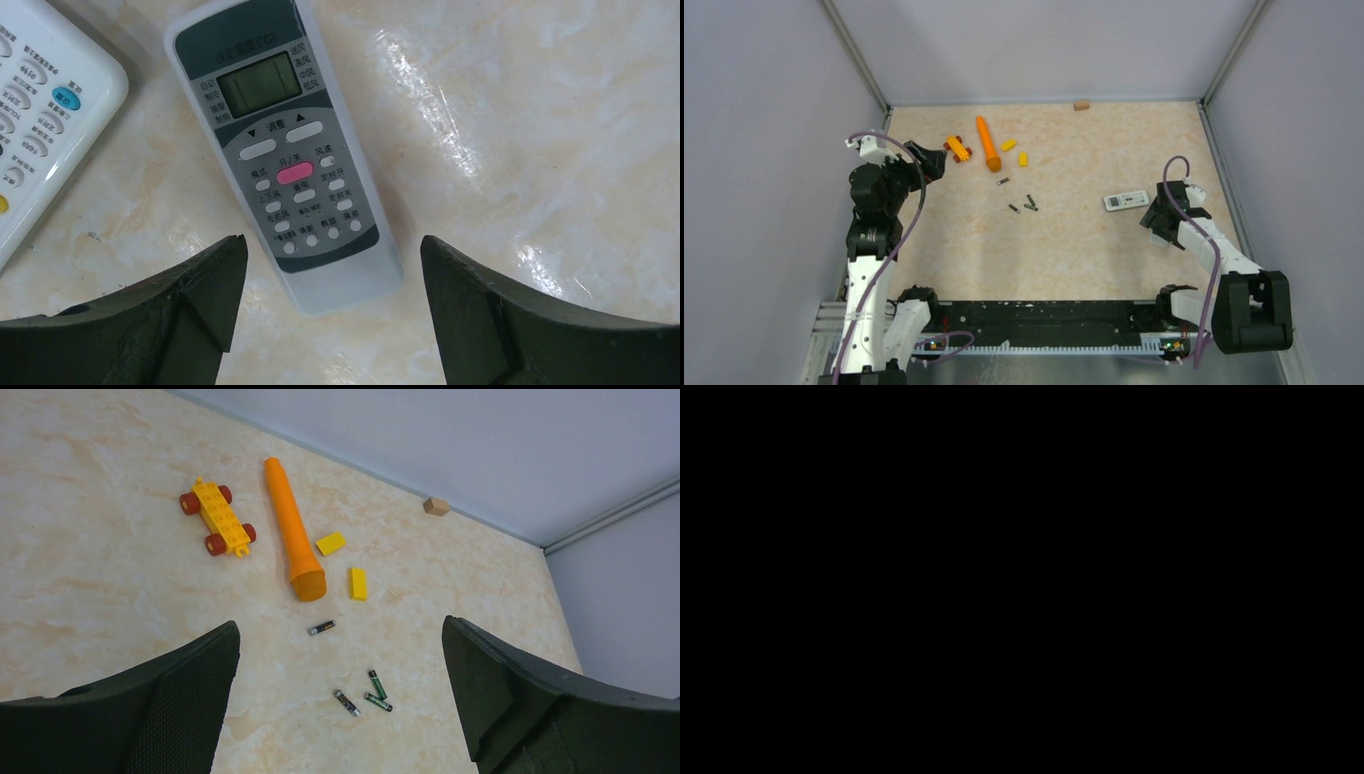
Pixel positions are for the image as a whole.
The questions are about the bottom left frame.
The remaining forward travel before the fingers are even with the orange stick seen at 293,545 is 26.5 cm.
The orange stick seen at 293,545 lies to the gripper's left.
